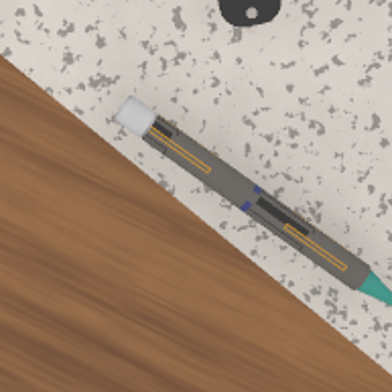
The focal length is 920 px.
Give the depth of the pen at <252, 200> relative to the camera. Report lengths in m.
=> I'd say 0.331 meters.
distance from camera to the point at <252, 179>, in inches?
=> That's 13.4 inches.
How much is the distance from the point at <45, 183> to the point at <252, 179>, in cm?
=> 7.7 centimeters or so.
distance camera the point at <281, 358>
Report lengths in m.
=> 0.358 meters, roughly.
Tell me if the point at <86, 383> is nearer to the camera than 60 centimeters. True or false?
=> true
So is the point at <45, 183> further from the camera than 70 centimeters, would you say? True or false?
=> false
